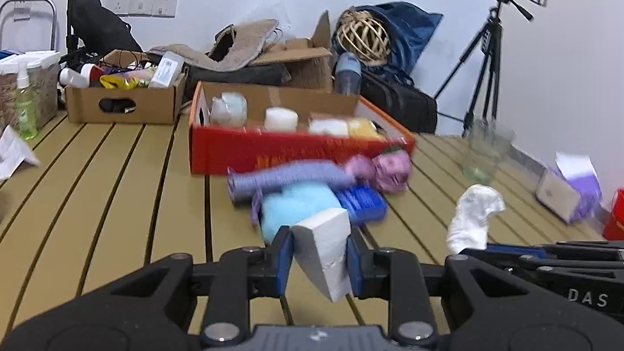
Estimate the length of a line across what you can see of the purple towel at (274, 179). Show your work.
True size ≈ 13.7 cm
Edge pixels: (227, 185), (346, 172)
Size in the image = sqrt((346 - 227)^2 + (185 - 172)^2) = 120 px
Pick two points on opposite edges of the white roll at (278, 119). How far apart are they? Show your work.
True size ≈ 5.9 cm
Edge pixels: (265, 119), (298, 119)
Size in the image = 298 - 265 = 33 px
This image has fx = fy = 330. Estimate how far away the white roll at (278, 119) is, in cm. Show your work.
Distance from the camera = focal length * true size / size in the image = 330 * 5.9 / 33 = 59.0 cm
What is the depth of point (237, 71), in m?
0.661
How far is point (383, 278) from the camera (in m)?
0.096
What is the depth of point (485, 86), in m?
1.304
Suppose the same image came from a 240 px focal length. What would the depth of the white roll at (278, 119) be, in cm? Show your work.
Distance from the camera = focal length * true size / size in the image = 240 * 5.9 / 33 = 42.9 cm
